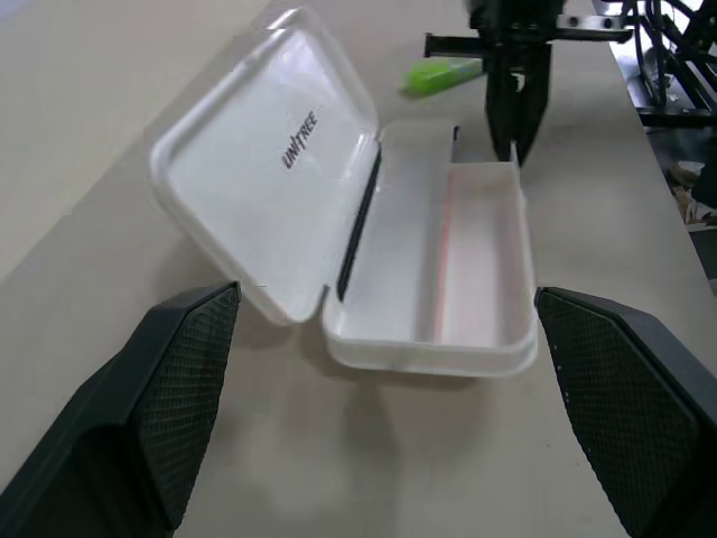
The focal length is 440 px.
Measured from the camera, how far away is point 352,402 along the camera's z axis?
194 mm

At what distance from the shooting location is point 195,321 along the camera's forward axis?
7.8 cm

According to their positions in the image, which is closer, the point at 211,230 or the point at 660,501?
the point at 660,501

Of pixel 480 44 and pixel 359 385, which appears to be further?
pixel 480 44

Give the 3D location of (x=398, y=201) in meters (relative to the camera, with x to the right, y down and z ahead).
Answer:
(0.024, -0.043, 0.271)

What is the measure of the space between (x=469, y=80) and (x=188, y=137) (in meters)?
0.295

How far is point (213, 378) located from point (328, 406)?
0.116 metres

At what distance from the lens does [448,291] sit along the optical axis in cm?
22.7

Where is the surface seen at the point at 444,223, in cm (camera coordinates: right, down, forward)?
(5.0, -2.8, 25.9)

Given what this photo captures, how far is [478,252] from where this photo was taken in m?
0.244

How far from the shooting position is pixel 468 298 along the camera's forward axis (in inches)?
8.81

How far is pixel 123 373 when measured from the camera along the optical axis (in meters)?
0.063

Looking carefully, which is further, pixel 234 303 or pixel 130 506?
pixel 234 303

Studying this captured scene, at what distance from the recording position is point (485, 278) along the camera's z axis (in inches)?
9.14

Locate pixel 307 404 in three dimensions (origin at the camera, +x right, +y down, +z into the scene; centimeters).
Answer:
(-2.3, 5.9, 19.6)

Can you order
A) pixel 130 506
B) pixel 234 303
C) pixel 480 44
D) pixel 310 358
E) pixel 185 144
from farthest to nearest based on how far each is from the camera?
1. pixel 480 44
2. pixel 310 358
3. pixel 185 144
4. pixel 234 303
5. pixel 130 506

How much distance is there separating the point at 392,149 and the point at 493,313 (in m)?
0.142

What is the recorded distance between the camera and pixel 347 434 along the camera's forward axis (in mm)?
186

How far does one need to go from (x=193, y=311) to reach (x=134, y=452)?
0.026 meters

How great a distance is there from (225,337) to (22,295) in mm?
249

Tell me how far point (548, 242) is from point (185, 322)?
0.219 m

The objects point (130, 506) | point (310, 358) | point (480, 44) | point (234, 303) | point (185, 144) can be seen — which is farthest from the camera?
point (480, 44)

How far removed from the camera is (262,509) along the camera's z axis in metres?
0.168
